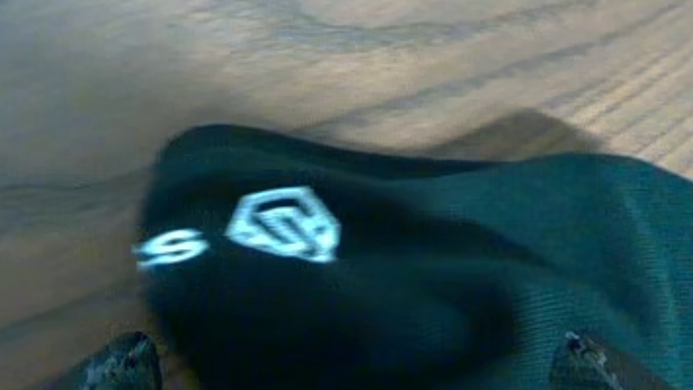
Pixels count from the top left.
the spot at <356, 383> depth	12.3cm
the spot at <110, 351> camera range	8.5cm
camera range to the spot at <416, 162>	14.5cm
which farther the spot at <94, 275> or the spot at <604, 80>	the spot at <604, 80>
distance the spot at <110, 351> to the spot at <416, 162>	8.1cm
